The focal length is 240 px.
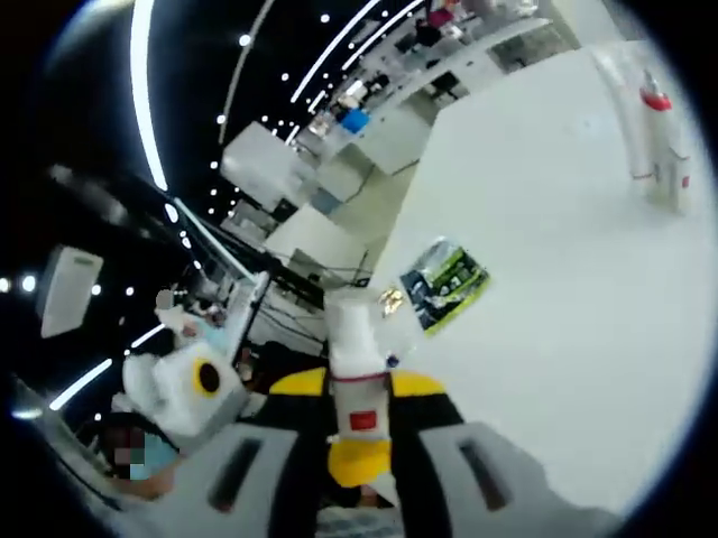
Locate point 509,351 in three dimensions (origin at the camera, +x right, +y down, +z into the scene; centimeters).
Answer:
(16.0, 8.9, 20.0)

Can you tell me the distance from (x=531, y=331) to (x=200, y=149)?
452.9 cm

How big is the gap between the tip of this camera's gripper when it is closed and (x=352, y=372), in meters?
0.033

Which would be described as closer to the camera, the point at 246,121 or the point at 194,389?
the point at 194,389

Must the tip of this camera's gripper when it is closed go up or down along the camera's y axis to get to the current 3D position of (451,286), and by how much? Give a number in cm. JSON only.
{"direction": "up", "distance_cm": 2.8}

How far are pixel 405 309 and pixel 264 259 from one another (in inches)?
16.68

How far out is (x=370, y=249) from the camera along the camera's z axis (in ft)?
7.295

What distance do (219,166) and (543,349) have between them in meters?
5.392

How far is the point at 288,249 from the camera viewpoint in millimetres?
1821

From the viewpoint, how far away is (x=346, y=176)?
3437 mm

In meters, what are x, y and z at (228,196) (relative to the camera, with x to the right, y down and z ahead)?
(-3.040, -1.643, 4.699)

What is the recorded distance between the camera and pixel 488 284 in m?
0.270

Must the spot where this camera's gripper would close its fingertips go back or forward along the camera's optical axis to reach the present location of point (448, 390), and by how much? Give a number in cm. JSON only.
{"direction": "forward", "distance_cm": 10.2}

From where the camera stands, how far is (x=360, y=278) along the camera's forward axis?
2.039m

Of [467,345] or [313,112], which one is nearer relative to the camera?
[467,345]

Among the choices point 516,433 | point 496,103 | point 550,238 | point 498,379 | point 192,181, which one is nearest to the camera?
point 516,433

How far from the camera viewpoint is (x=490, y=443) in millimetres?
49

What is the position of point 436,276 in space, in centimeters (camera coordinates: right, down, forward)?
(12.1, 1.4, 35.2)

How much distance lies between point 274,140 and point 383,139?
8.922 feet

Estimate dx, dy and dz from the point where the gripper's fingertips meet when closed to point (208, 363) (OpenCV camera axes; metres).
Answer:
(-0.117, 0.012, 0.002)

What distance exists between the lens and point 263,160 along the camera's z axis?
3.833m

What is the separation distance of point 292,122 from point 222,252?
18.535ft

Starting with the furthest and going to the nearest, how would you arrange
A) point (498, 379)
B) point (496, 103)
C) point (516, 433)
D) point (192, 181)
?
point (192, 181) > point (496, 103) > point (498, 379) > point (516, 433)

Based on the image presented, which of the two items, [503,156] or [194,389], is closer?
[194,389]

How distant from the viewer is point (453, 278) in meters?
0.321

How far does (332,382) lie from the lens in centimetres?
10.2

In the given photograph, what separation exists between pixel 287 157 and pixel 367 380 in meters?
4.763
